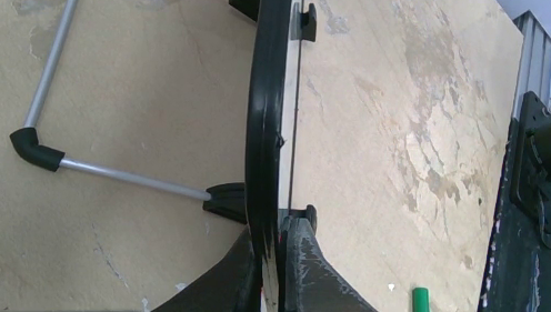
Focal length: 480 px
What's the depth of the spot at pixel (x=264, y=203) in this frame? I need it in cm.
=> It's roughly 8.6 cm from the lens.
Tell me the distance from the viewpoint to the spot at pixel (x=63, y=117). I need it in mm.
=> The camera is 252 mm from the spot at pixel (x=63, y=117).
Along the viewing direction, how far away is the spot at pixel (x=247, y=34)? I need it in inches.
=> 13.9 in from the camera.
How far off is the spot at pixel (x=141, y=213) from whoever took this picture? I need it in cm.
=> About 25.8 cm from the camera.
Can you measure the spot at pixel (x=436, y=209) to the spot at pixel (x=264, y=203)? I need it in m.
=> Straight line: 0.358 m.
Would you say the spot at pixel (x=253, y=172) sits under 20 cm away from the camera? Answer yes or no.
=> yes
